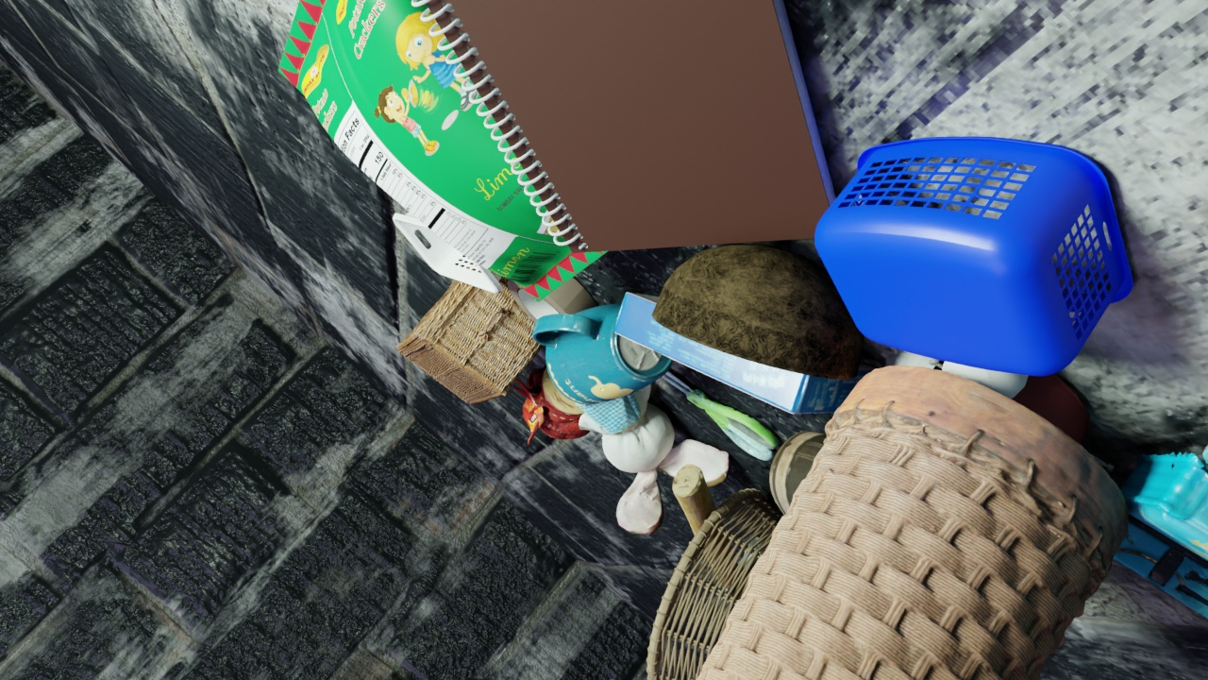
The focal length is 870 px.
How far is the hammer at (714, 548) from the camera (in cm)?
90.8
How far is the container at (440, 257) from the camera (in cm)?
83.3
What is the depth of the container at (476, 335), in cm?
95.9
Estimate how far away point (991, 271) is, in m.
0.35
